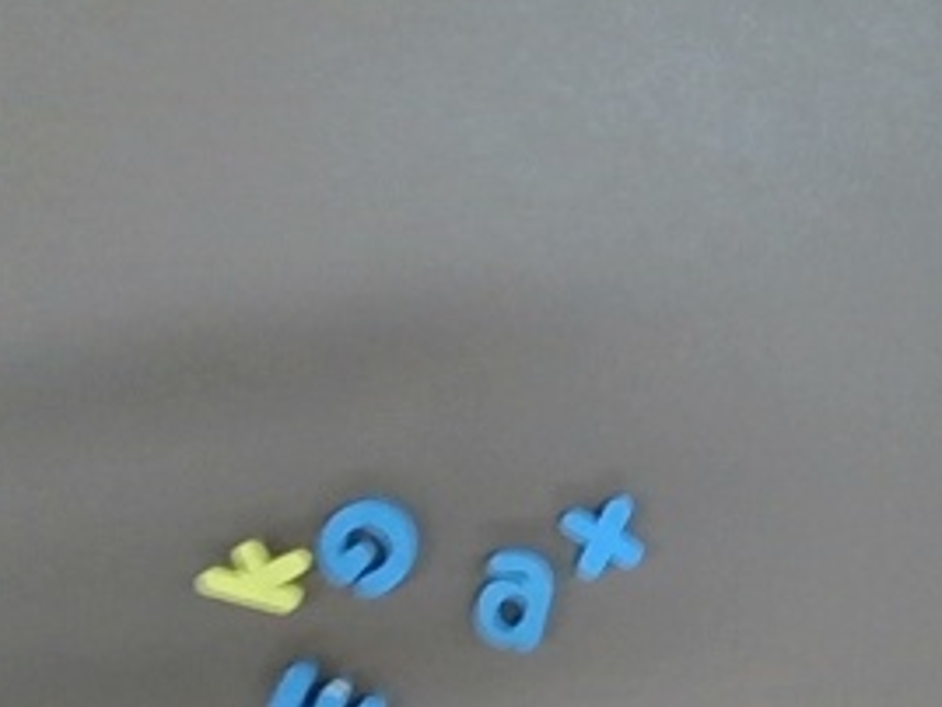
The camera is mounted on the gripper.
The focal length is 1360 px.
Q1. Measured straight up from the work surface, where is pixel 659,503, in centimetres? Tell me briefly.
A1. It's 0.0 cm up.

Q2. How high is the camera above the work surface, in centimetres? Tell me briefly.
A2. The camera is at 45.1 cm.

